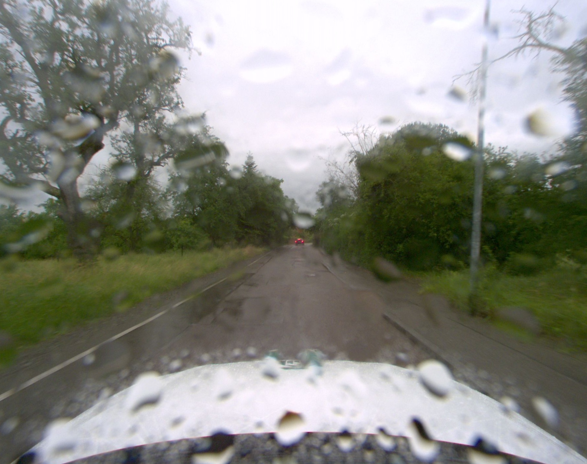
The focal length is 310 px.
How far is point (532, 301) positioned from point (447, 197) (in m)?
7.13

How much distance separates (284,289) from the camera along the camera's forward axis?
9918 mm

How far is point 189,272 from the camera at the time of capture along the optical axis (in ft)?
43.2

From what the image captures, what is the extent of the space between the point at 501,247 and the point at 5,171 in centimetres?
2038

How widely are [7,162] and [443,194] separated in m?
14.4

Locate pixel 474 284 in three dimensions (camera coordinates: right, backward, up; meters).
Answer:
(3.29, -5.74, -0.95)

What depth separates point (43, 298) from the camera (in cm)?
598

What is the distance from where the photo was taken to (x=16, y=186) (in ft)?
41.1

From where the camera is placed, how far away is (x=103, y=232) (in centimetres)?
1244

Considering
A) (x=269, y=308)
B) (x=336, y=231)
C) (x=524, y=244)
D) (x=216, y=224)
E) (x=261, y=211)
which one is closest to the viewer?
(x=269, y=308)

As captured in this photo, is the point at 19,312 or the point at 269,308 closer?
the point at 19,312

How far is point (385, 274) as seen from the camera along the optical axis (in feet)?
43.4

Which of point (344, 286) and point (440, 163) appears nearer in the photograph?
point (344, 286)

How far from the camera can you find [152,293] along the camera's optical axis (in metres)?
9.51

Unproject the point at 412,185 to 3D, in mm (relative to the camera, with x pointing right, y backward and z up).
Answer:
(4898, -13070, 1874)

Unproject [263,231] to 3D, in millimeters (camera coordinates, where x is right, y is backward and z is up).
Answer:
(-3936, -41893, 57)

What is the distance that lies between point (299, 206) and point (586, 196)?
189 ft

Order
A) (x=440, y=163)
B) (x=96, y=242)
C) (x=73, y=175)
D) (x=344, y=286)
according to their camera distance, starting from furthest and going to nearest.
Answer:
(x=440, y=163) > (x=96, y=242) > (x=73, y=175) > (x=344, y=286)

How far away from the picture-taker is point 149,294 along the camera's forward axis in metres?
9.20

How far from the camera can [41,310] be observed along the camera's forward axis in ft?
18.4

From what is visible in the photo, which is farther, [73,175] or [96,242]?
[96,242]

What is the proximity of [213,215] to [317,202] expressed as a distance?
15113mm

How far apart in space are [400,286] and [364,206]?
5826 millimetres
